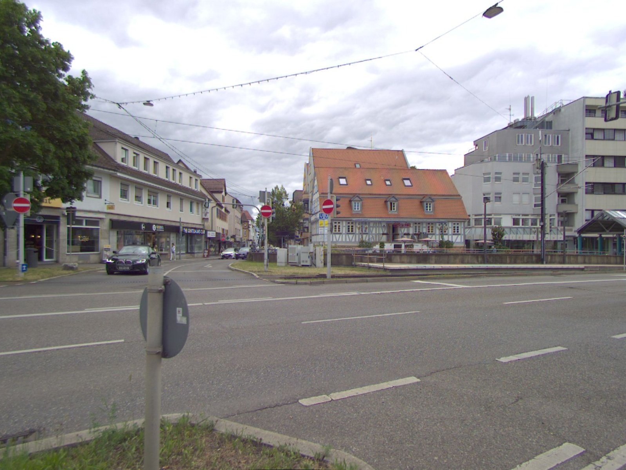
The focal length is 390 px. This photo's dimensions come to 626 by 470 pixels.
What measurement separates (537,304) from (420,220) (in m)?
39.7

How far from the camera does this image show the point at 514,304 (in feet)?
31.6

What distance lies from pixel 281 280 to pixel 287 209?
4461cm

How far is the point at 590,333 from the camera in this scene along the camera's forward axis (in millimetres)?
6714

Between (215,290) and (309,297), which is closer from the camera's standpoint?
(309,297)

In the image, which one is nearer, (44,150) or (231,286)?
(231,286)

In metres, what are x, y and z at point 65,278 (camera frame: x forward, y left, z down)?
(14.02, 9.35, 1.58)

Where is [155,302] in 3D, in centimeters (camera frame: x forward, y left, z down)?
(882, 369, 152)

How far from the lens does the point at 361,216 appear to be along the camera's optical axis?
154 feet

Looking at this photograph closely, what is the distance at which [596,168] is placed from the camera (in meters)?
59.1

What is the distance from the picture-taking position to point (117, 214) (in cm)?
3012

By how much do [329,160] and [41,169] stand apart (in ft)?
162

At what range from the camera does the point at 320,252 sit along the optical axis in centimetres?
2446

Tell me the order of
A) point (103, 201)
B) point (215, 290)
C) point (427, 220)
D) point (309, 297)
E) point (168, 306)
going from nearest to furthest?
point (168, 306), point (309, 297), point (215, 290), point (103, 201), point (427, 220)

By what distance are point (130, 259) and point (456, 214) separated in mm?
40930

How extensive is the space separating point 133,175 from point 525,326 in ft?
102

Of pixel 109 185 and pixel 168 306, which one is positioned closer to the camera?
pixel 168 306

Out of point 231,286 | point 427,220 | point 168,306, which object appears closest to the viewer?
point 168,306

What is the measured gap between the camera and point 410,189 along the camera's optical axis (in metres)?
50.7

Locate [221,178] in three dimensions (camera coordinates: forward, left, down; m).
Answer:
(65.86, 15.92, -9.42)

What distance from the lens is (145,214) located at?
34481 mm

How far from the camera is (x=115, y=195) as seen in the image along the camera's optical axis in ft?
98.1

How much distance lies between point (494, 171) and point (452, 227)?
1542cm
